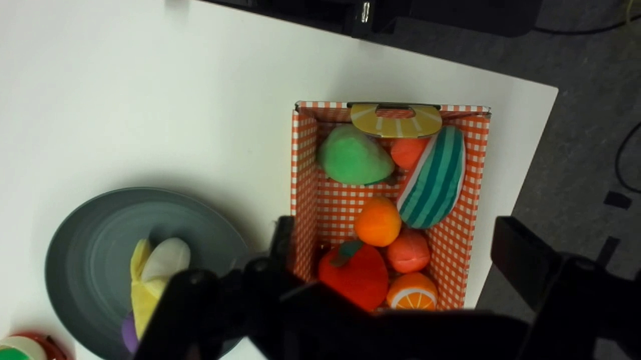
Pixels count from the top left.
The segment joining the small red ball at [408, 151] and the yellow handle at [395, 129] has a length of 3.2 in.
The segment joining the point at [34, 248] and the point at [557, 273] has a length of 22.3 in.
In this image, the depth of the yellow handle at [395, 129] is roughly 12.3 in.
From the viewpoint of this photo, the small red ball at [408, 151] is 15.2 in away.
The camera sees the point at [34, 248] at a depth of 18.4 in.
In camera coordinates, the point at [58, 303] has a depth of 17.9 in.
The segment joining the point at [263, 225] and the point at [58, 303] has a length of 10.6 in.
